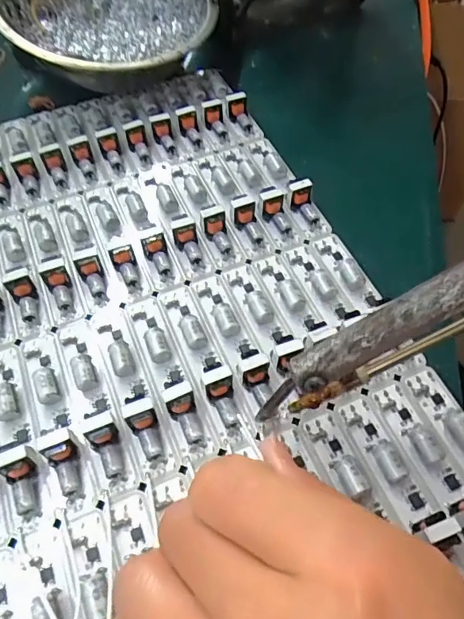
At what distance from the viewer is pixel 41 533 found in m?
0.163

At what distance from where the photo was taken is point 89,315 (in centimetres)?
20.9

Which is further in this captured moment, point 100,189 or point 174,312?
point 100,189

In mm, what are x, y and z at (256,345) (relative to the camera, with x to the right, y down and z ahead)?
(10, 15, 201)

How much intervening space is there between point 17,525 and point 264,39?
0.323 metres

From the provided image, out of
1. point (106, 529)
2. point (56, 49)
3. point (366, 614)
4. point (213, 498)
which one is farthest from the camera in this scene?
point (56, 49)

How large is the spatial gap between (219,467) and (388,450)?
0.247 feet

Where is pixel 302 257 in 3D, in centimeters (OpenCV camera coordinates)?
(3.2, -2.4, 22.5)

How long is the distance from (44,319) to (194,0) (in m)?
0.231

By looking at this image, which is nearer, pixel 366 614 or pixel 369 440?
pixel 366 614

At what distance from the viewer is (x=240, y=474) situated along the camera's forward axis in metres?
0.119

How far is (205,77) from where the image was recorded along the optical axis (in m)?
0.303

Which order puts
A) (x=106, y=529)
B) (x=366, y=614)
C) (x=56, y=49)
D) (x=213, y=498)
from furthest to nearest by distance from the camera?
(x=56, y=49), (x=106, y=529), (x=213, y=498), (x=366, y=614)

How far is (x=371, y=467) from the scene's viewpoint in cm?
17.6

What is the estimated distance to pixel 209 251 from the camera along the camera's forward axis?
0.227 m

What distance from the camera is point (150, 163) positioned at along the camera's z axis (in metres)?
0.260

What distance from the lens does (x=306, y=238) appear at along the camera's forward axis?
233mm

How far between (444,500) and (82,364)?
0.456 feet

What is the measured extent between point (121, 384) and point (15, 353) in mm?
48

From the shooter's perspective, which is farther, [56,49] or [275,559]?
[56,49]

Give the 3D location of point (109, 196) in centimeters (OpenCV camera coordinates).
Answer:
(-6.3, -5.8, 24.8)

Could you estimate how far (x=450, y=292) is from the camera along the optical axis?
0.145m

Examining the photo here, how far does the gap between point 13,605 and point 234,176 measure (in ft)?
0.667
